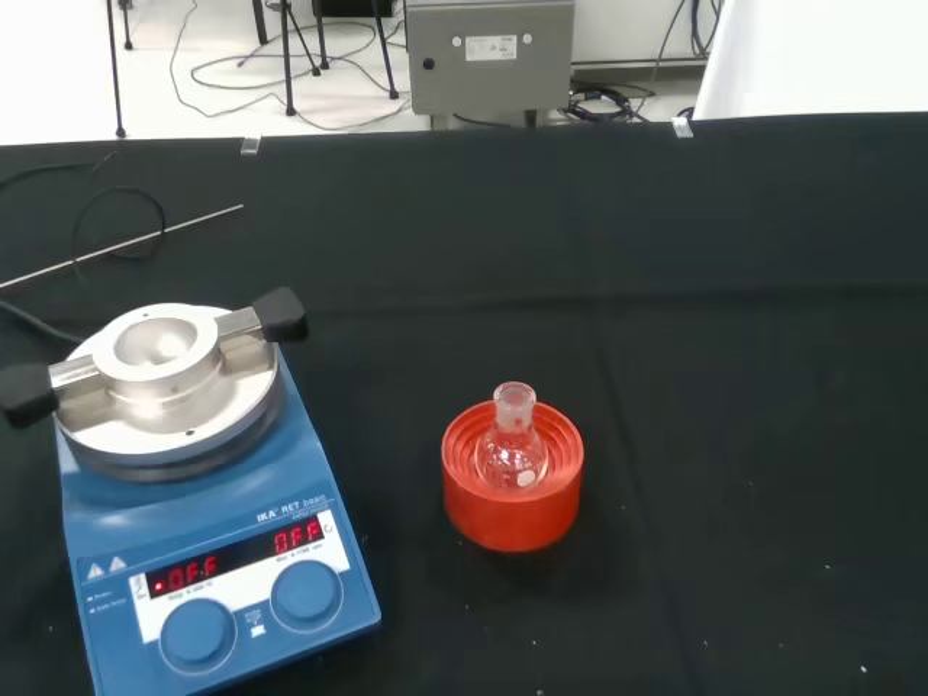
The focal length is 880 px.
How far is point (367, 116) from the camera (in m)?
2.681
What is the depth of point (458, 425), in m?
0.617
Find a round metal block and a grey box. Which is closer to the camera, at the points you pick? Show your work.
Round metal block: at (167, 382), depth ≈ 54.8 cm
Grey box: at (487, 50), depth ≈ 227.7 cm
Compare the depths: 54.8 < 227.7
Closer to the camera: round metal block
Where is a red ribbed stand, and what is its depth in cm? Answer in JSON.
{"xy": [512, 495], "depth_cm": 56.6}
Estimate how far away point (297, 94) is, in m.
2.800
